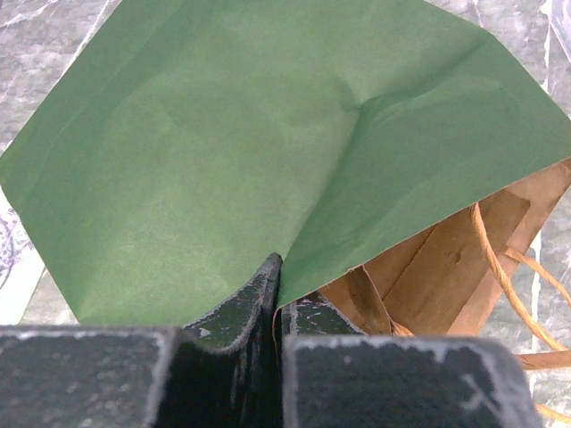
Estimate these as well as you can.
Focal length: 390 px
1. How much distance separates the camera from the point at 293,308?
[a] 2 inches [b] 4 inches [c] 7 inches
b
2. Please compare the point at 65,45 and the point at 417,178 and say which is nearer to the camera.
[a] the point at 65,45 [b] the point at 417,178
b
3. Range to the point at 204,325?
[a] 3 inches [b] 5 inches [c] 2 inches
a
